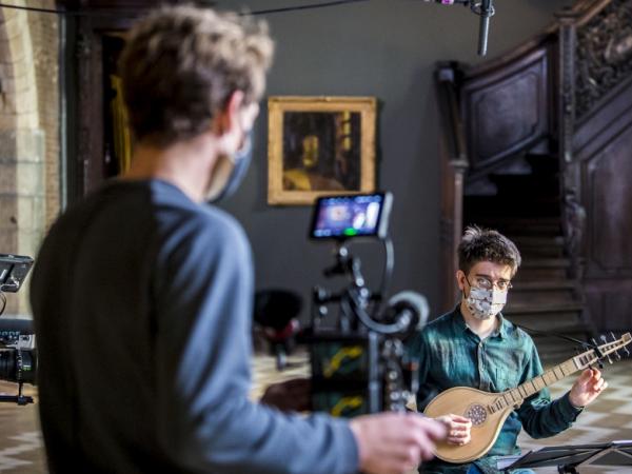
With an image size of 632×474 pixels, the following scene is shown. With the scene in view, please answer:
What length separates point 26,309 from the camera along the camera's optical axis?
1021 centimetres

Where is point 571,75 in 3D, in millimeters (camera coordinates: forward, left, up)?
(10288, -2253, 1428)

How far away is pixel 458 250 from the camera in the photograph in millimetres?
3878

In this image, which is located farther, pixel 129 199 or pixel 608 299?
pixel 608 299

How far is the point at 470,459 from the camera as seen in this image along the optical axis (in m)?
3.46

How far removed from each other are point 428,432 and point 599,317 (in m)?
9.09

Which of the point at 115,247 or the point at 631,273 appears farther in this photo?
the point at 631,273

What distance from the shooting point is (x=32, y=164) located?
10191mm

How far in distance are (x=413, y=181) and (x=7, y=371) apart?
6815mm

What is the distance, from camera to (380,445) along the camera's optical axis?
159 cm

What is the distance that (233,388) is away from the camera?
1.49 meters

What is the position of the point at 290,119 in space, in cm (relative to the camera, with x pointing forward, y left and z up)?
(1097, 24, 109)

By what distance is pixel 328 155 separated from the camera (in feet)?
36.0

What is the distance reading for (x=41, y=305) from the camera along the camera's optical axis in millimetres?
1747

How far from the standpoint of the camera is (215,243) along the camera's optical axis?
149cm

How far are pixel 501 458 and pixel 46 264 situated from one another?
2083 mm

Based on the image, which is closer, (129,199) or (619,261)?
(129,199)

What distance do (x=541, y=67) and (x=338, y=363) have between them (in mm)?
9999

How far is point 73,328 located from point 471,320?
2.26 meters

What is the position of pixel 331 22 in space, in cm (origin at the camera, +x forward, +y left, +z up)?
(1106, -14, 201)

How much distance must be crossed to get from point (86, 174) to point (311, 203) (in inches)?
80.7
